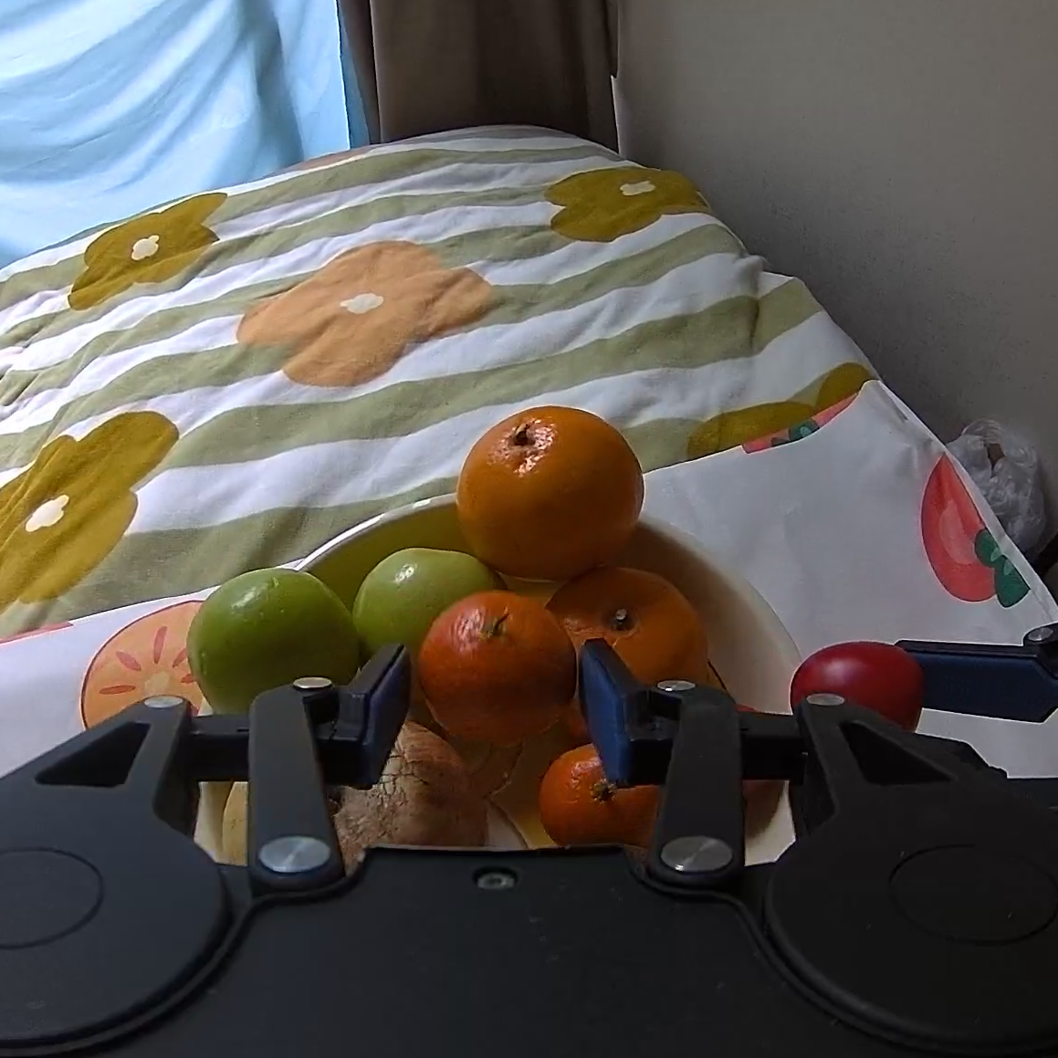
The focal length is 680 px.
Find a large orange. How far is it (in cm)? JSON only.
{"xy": [550, 491], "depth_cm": 20.3}
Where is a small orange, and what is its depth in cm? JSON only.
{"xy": [495, 668], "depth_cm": 13.3}
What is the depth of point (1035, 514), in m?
0.567
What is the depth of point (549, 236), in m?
0.805
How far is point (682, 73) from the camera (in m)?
0.937
